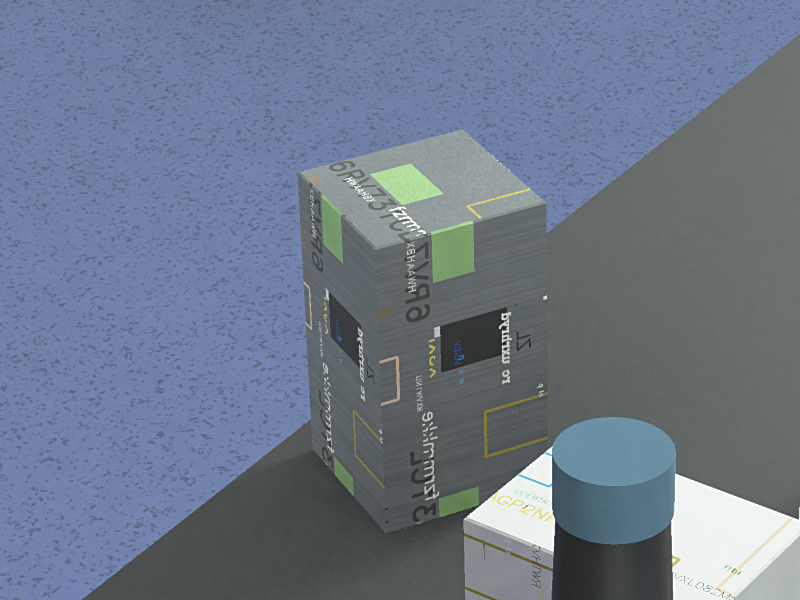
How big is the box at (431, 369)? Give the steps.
True span ≈ 15.4 cm
Opposite edges: (419, 141), (439, 517)
Span in pixels = sqrt((439 - 419)^2 + (517 - 141)^2) = 377 px
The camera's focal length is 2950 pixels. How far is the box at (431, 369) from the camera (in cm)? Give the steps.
Depth = focal length * true span / span in pixels = 2950 * 15.4 / 377 = 120.5 cm
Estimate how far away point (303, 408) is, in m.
2.821
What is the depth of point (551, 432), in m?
1.266
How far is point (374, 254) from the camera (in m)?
1.136
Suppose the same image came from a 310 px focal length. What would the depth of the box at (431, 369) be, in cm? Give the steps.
Depth = focal length * true span / span in pixels = 310 * 15.4 / 377 = 12.7 cm
